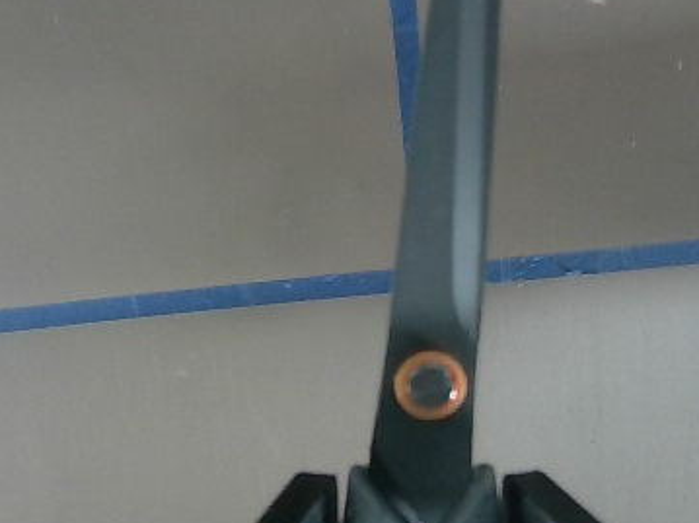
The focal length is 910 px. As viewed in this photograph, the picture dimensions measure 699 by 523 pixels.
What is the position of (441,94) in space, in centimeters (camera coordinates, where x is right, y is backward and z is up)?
(1.3, -13.5, 2.5)

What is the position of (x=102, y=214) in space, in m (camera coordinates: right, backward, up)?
(-0.099, -0.366, 0.019)

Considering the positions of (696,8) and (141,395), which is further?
(141,395)

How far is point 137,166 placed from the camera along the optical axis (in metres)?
0.361

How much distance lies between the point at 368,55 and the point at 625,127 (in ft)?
0.341

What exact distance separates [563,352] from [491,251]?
0.170ft

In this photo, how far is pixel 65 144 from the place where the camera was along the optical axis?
1.180 ft

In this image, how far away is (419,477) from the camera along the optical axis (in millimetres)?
136

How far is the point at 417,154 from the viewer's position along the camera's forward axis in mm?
136

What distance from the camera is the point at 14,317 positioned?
1.233ft

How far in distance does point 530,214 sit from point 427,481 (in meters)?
0.242

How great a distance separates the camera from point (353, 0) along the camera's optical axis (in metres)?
0.347

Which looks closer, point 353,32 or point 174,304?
point 353,32

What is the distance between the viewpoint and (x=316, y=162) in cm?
36.0

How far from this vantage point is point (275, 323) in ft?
1.229

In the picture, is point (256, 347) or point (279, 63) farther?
point (256, 347)

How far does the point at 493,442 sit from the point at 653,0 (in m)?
0.188

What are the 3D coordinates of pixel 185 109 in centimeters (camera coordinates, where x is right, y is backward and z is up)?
(-6.4, -35.6, 5.9)

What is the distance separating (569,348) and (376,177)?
0.107 metres

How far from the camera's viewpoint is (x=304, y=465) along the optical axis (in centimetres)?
38.8

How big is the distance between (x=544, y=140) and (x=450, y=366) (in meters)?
0.239
